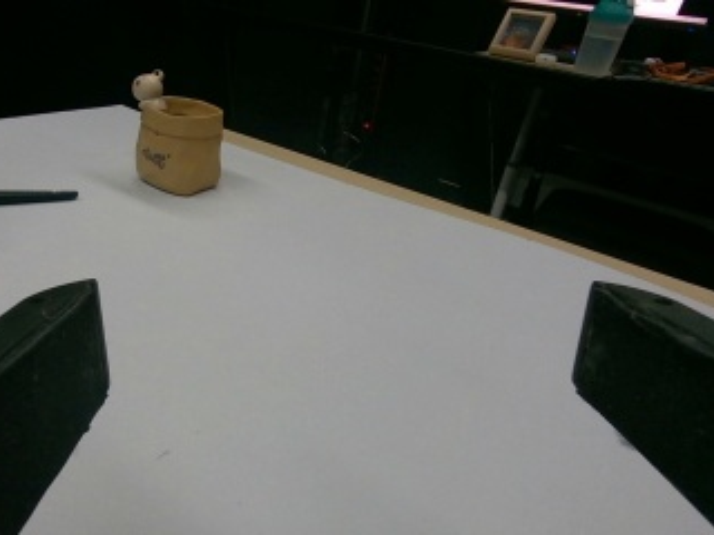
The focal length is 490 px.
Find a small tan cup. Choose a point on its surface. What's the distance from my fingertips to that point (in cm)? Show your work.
Where the fingertips would meet: at (336, 295), depth ≈ 11.2 cm
Small tan cup: at (181, 128), depth ≈ 43.2 cm
Ahead = object depth − fingertip depth = 43.2 − 11.2 = 32.0 cm
Right of the fingertips ≈ -11.2 cm
Down from the fingertips ≈ -13.0 cm
Total distance = √(ahead² + right² + down²) = √(32.0² + (-11.2)² + (-13.0)²) = 36.3 cm
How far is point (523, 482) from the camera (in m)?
0.226
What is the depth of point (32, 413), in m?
0.064
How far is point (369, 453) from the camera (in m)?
0.231
